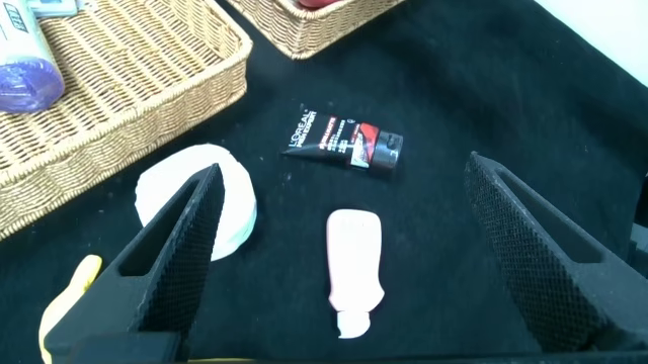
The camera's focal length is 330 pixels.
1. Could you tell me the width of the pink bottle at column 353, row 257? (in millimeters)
approximately 47 mm
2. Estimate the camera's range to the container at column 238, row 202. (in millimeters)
approximately 291 mm
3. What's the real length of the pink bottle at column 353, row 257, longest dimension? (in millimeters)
approximately 114 mm
